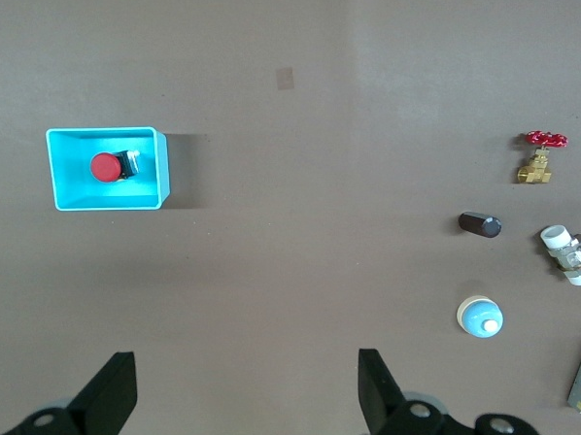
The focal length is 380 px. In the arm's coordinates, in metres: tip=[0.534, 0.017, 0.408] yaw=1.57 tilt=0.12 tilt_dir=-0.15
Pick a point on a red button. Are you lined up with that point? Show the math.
Red button: at (105, 164)
Going straight down, the gripper lands at: (271, 200)
Error right in the image ≈ -0.210 m
Error up in the image ≈ 0.065 m
Image right, in the arm's axes = (cos(yaw), sin(yaw)) = (cos(1.57), sin(1.57)) = (0.001, 1.000)
Image up, in the arm's axes = (-sin(yaw), cos(yaw)) = (-1.000, 0.001)
Move = error right × image right + error up × image up = -0.210 × (0.001, 1.000) + 0.065 × (-1.000, 0.001) = (-0.065, -0.210) m
Goal = tip + move = (0.534, 0.017) + (-0.065, -0.210) = (0.469, -0.193) m
Length of the move = √((-0.065)² + (-0.210)²) = 0.220 m
Lined up (within 0.02 m)? 0.220 ≥ 0.02, so no
